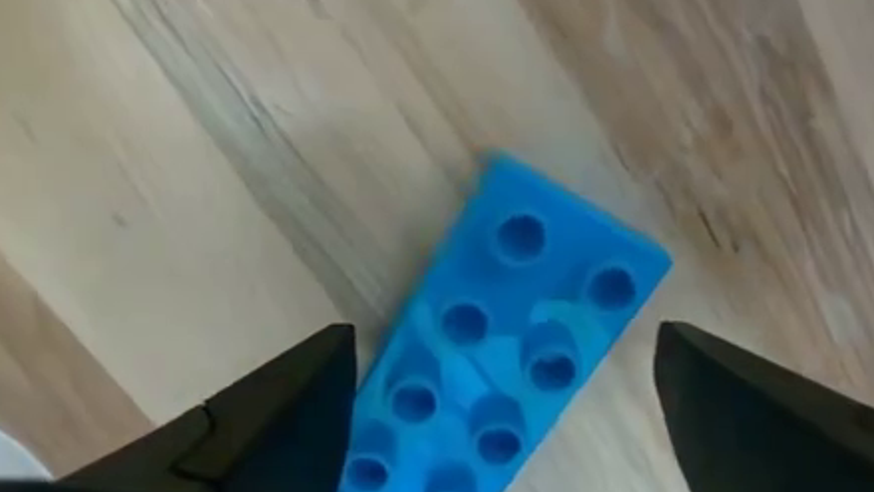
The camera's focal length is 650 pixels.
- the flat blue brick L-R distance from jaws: Left: 0.4 cm.
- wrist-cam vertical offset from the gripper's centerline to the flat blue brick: Down: 0.6 cm.
